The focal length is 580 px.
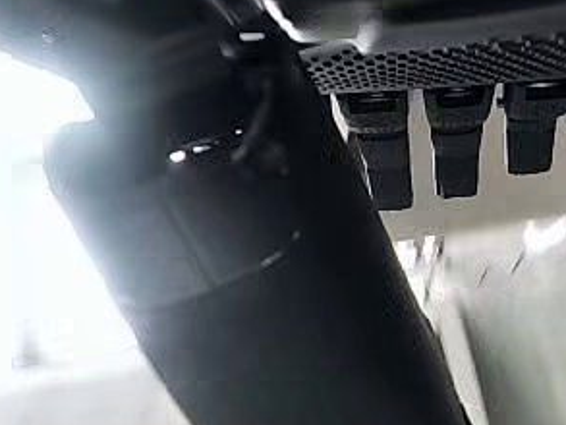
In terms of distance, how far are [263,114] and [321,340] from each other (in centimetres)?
3.2

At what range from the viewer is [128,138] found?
7.3 centimetres

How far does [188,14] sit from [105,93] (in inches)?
0.57

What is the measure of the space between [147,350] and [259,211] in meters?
0.029

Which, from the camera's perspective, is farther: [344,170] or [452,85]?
[452,85]

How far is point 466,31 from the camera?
61 millimetres

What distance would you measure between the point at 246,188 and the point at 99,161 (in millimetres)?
17

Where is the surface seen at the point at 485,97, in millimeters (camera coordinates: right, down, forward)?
(44, -25, 122)

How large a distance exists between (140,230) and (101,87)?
17 millimetres

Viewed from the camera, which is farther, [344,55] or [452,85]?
[452,85]

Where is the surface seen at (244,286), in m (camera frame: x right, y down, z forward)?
(-0.005, 0.010, 0.079)

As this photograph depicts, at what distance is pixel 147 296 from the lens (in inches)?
3.22

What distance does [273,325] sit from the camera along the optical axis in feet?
0.265

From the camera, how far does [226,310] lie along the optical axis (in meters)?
0.081

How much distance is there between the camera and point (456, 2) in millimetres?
57

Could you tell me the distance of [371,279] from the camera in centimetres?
8.2

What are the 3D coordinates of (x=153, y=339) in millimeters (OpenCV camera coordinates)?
(-18, 18, 86)

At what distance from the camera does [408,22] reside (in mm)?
60

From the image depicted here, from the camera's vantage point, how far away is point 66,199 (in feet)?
0.254

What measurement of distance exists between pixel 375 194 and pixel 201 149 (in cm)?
9.2
